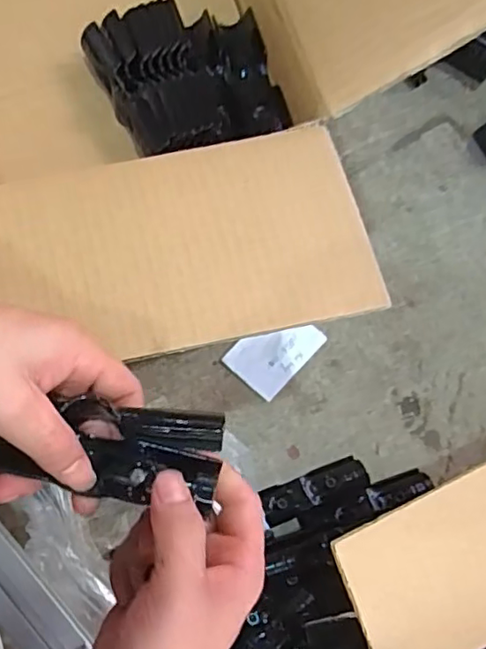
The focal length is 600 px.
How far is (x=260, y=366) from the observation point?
652 mm

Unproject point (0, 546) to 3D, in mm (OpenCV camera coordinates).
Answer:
(-183, 166, 411)

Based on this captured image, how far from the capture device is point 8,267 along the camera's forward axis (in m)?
0.353

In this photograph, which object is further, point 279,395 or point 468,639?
point 279,395

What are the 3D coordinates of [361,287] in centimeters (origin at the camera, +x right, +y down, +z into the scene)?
(6.8, -1.9, 38.1)

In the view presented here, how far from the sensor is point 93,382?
11.31 inches

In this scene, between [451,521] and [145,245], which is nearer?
[145,245]

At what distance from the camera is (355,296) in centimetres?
37.8

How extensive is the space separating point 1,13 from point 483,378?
578 millimetres

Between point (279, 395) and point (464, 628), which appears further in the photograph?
point (279, 395)

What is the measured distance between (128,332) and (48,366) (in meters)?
0.086

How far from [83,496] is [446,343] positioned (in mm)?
500

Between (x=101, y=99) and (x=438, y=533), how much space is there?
0.407 m

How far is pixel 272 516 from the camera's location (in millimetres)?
570

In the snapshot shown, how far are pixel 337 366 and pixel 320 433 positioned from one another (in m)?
0.077

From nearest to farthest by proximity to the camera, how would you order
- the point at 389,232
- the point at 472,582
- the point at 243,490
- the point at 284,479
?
the point at 243,490
the point at 472,582
the point at 284,479
the point at 389,232

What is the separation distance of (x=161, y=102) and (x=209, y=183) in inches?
4.25

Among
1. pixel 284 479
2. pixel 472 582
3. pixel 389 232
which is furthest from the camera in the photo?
pixel 389 232

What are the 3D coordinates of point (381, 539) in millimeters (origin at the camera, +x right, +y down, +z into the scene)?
(90, 144, 396)

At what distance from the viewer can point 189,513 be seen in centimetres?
26.1

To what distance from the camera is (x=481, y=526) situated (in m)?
0.423

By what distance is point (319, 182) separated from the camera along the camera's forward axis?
1.345 ft

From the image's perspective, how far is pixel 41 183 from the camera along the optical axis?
384mm
